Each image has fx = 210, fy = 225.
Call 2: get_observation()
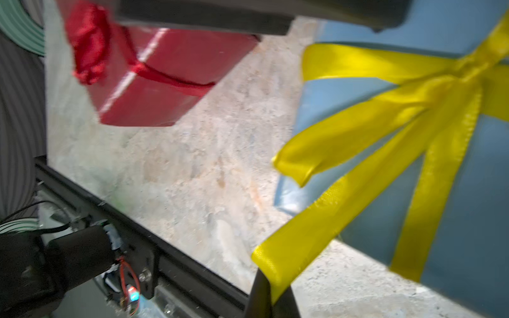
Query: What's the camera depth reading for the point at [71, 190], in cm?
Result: Around 39.0 centimetres.
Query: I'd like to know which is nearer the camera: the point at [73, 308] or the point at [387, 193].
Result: The point at [387, 193].
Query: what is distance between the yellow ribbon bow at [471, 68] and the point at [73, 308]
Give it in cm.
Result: Around 63.4 centimetres.
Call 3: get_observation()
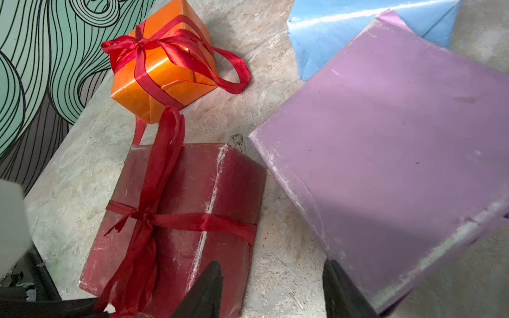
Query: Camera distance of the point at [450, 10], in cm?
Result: Around 14.2 centimetres.
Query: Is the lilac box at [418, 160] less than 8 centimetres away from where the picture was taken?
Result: No.
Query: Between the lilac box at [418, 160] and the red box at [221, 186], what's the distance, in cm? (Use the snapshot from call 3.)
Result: Around 13.5 centimetres.
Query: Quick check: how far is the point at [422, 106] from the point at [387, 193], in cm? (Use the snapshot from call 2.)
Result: Around 3.0 centimetres.
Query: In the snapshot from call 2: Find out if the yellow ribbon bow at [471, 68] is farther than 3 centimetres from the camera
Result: Yes.
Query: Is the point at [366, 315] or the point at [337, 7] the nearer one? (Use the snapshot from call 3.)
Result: The point at [366, 315].
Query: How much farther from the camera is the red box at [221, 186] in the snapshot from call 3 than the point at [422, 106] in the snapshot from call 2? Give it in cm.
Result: 10.8 centimetres.
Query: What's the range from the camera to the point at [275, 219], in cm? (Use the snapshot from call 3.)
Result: Around 22.0 centimetres.
